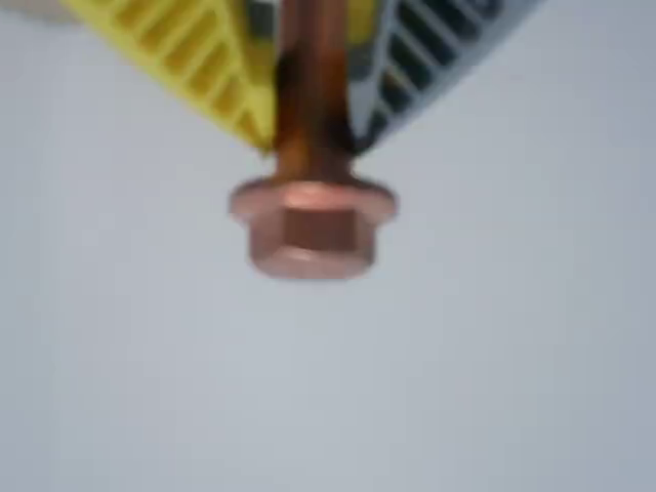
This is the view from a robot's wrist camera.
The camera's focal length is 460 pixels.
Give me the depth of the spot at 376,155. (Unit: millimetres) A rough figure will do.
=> 388 millimeters
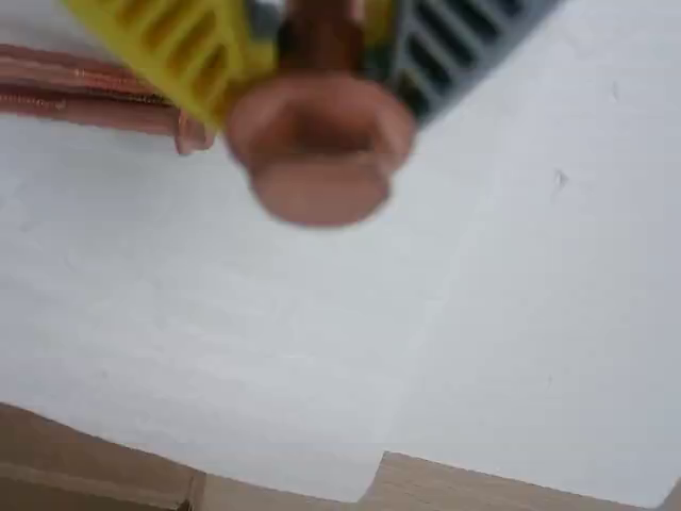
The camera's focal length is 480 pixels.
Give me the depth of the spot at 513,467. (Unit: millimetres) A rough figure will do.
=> 251 millimeters
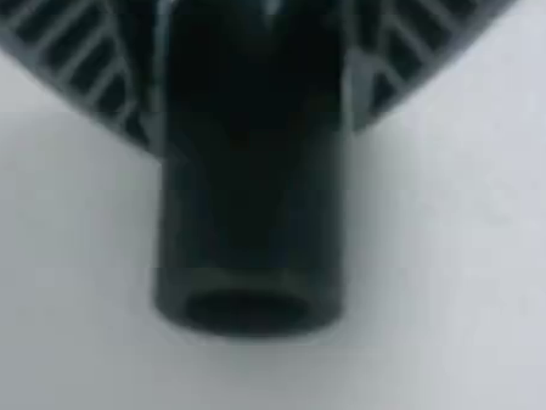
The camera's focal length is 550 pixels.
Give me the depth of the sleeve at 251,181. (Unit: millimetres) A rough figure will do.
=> 82 millimeters
